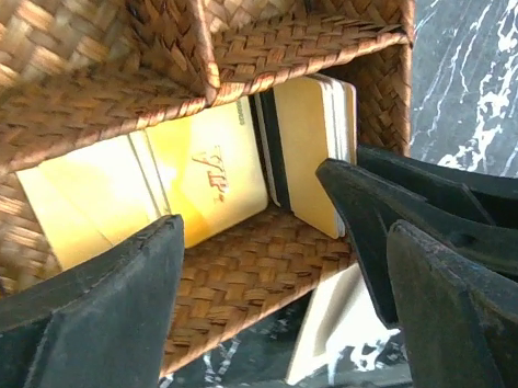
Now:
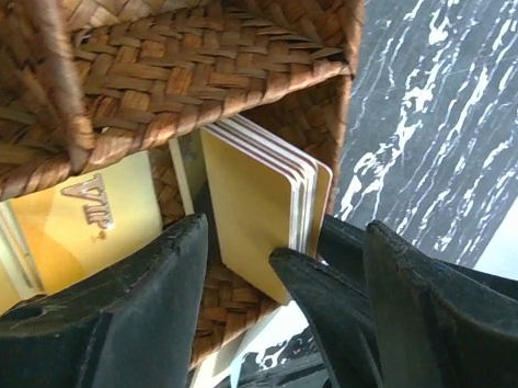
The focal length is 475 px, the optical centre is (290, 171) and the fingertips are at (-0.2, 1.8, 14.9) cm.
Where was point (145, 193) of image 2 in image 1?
[255, 172]
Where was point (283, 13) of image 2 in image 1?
[353, 7]
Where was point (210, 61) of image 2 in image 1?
[298, 43]
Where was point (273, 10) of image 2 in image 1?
[346, 6]
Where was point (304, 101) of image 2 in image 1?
[376, 75]
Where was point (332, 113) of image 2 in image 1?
[398, 79]
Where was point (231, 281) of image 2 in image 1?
[324, 237]
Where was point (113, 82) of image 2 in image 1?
[229, 61]
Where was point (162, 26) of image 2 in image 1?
[261, 27]
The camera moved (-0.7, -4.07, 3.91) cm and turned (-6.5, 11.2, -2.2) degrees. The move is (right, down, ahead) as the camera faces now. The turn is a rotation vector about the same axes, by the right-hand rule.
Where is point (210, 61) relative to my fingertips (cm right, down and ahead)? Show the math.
Same point in image 1: (298, 43)
Lens distortion: small
With the camera's turn undone = (298, 43) rotated by (6.5, -11.2, 2.2) degrees = (209, -21)
Shift in y = -21 - 61 = -82 px
Pixels from centre = -21 - 171 = -192 px
Depth = (focal length * move down - pixels from centre * move ahead) / shift = (475 * (-4.07) - (-192) * 3.91) / (-82) = (-1933.25 - (-750.72)) / (-82) = -1182.53 / (-82) = 14.4 cm
Right of the camera = (x - centre x) * depth / focal length = (210 - 290) * 14.4 / 475 = -2.4 cm
Down from the camera = (y - centre y) * depth / focal length = (61 - 171) * 14.4 / 475 = -3.3 cm
From the fingertips = (right, down, depth) - fingertips = (-2.4, -3.3, 14.4) - (-0.2, 1.8, 14.9) = (-2.2, -5.1, -0.5) cm
Would the fingertips close on that exact spot? no
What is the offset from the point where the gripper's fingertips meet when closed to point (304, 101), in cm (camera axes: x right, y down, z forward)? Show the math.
Same point in image 1: (376, 75)
Lens distortion: small
With the camera's turn undone = (376, 75) rotated by (6.5, -11.2, 2.2) degrees = (288, 21)
Shift in y = 21 - 101 = -80 px
Pixels from centre = 21 - 171 = -150 px
Depth = (focal length * move down - pixels from centre * move ahead) / shift = (475 * (-4.07) - (-150) * 3.91) / (-80) = (-1933.25 - (-586.5)) / (-80) = -1346.75 / (-80) = 16.8 cm
Right of the camera = (x - centre x) * depth / focal length = (304 - 290) * 16.8 / 475 = 0.5 cm
Down from the camera = (y - centre y) * depth / focal length = (101 - 171) * 16.8 / 475 = -2.5 cm
From the fingertips = (right, down, depth) - fingertips = (0.5, -2.5, 16.8) - (-0.2, 1.8, 14.9) = (0.7, -4.3, 1.9) cm
Would the fingertips close on that exact spot? no
